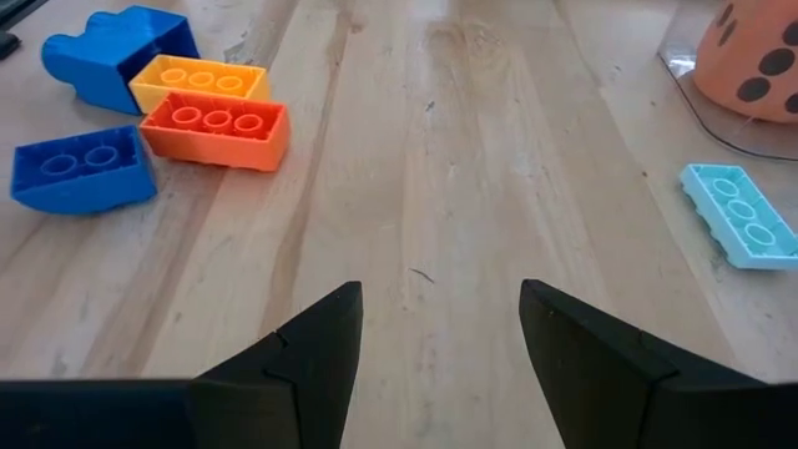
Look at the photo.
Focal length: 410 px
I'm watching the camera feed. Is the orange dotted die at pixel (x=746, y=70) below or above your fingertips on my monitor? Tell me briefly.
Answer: The orange dotted die at pixel (x=746, y=70) appears above the fingertips in the image.
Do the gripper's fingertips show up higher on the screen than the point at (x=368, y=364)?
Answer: Yes.
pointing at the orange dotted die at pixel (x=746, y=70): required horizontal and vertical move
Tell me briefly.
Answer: Roughly 0.210 meters right and 0.060 meters up.
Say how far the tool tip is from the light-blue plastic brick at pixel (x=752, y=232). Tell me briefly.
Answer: That's about 0.191 meters.
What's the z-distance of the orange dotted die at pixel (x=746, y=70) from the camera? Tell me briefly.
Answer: 0.257 meters from the camera.
